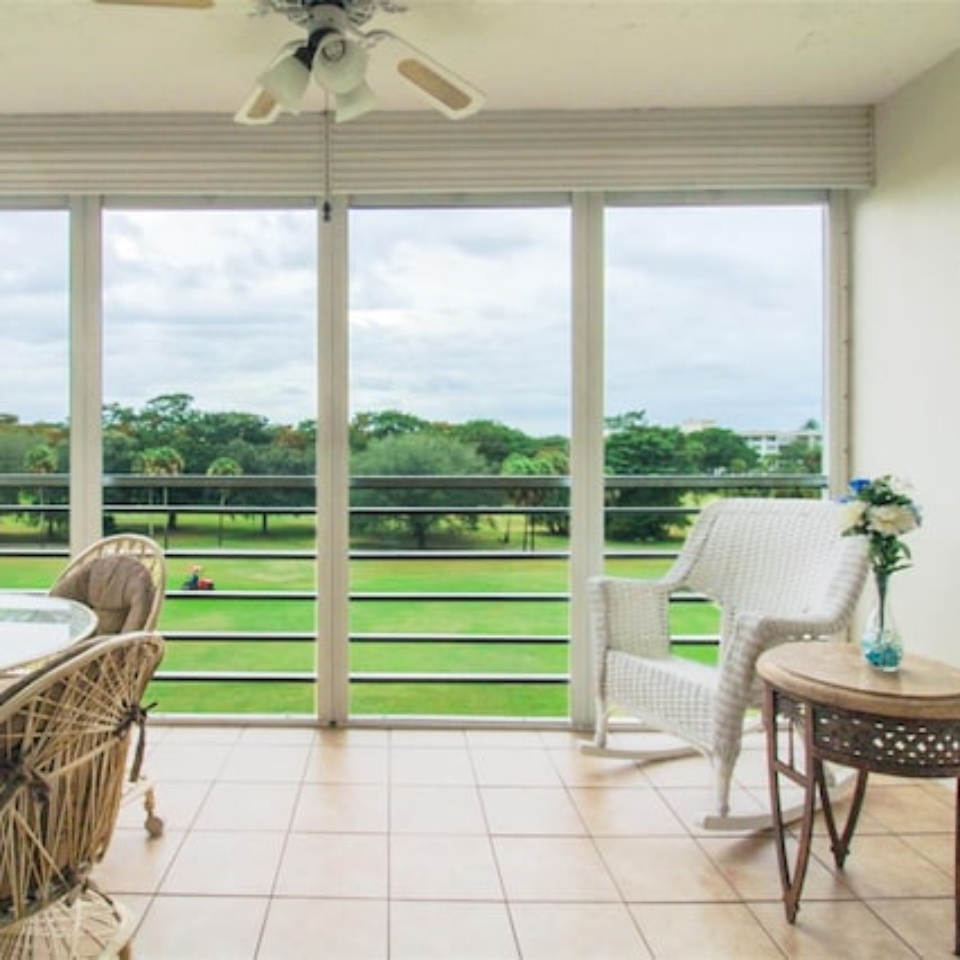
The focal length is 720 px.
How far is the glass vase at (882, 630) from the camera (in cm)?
199.6
